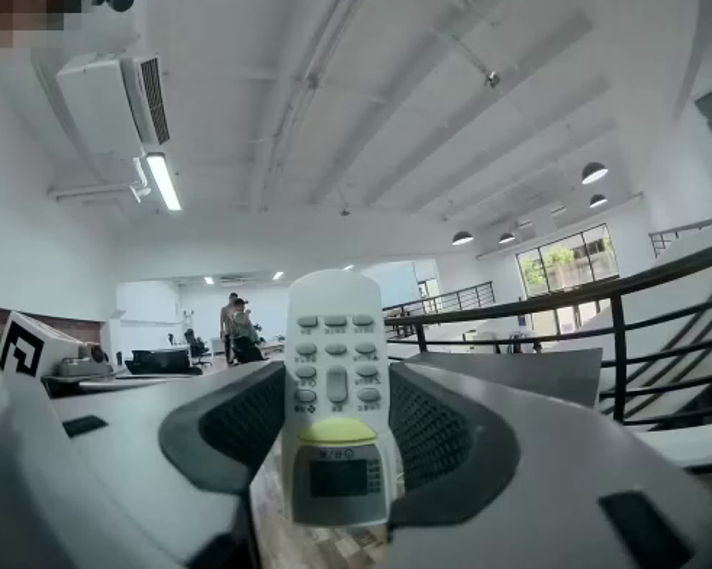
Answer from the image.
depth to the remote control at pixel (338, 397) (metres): 0.10
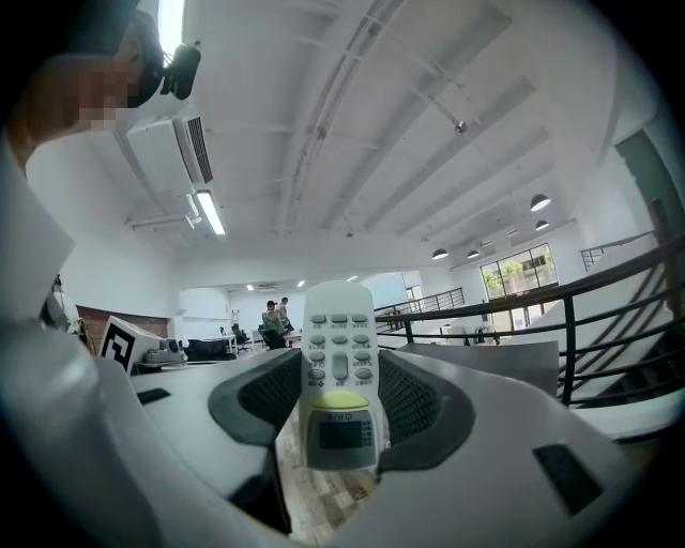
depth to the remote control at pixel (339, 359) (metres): 0.10
